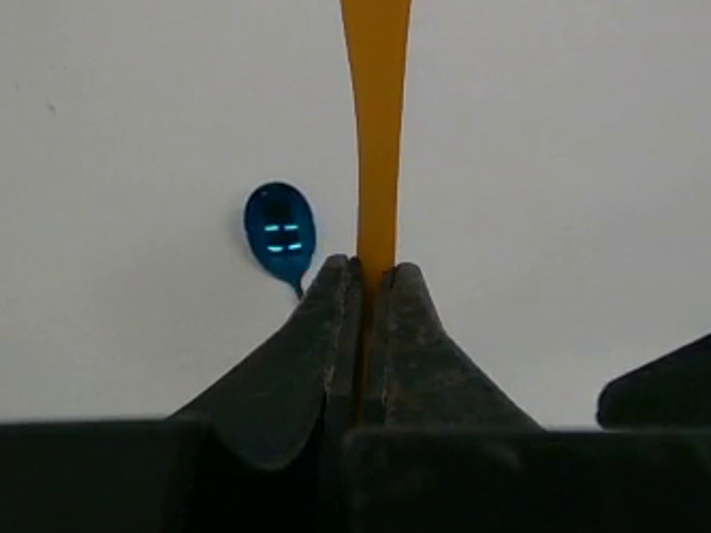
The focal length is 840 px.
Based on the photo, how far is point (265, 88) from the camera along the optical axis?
52.9 centimetres

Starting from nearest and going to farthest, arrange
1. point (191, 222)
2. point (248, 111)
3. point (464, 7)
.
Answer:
point (191, 222), point (248, 111), point (464, 7)

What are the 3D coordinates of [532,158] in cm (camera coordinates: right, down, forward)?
(11.4, -7.0, 52.7)

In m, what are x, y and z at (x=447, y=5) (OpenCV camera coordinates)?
(0.065, -0.186, 0.577)

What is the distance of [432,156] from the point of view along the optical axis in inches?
20.48

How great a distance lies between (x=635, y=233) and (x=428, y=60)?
0.178 metres

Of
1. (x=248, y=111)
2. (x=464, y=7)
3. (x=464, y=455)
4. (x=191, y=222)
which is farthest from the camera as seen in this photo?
(x=464, y=7)

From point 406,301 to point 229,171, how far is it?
394mm

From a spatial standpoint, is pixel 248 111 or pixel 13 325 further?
pixel 248 111

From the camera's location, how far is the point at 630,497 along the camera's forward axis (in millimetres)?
32

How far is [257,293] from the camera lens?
46.9 cm

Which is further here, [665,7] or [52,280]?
[665,7]

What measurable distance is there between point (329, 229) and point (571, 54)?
0.732 feet

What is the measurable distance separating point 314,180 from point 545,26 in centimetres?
21.2

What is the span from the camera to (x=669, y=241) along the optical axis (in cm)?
51.1

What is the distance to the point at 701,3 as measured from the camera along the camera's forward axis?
1.986 feet

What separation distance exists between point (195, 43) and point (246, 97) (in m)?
0.054

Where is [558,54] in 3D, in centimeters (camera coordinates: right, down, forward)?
(14.3, -14.9, 56.7)

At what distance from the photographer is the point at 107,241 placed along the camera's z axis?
47.4cm

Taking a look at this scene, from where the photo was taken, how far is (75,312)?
1.491 feet

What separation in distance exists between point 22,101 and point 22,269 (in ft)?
0.370

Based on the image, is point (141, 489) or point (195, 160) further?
point (195, 160)

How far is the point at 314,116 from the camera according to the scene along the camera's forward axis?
1.717 ft
